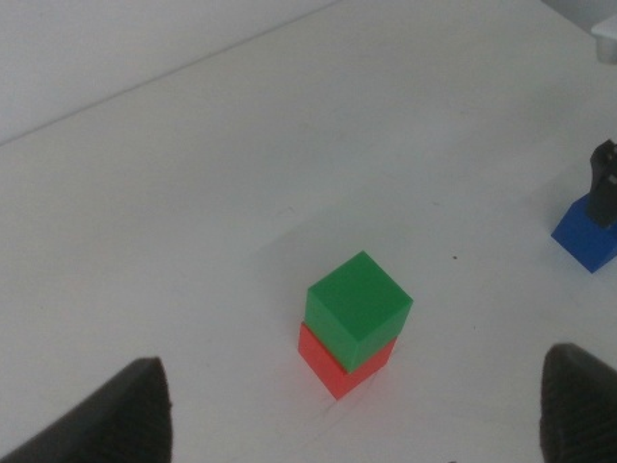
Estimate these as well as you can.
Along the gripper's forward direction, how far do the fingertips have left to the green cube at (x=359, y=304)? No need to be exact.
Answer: 25 centimeters or so.
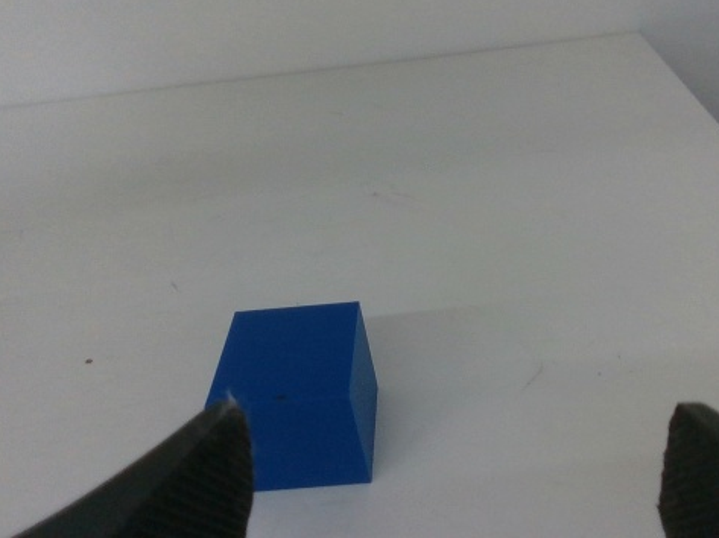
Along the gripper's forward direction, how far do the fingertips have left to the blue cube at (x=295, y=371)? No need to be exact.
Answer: 12 centimeters or so.
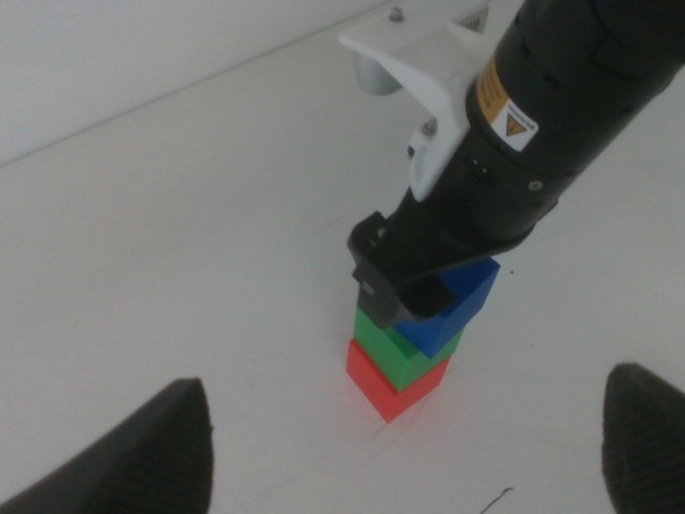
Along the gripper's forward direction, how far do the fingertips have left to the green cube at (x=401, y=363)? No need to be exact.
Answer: 24 centimeters or so.
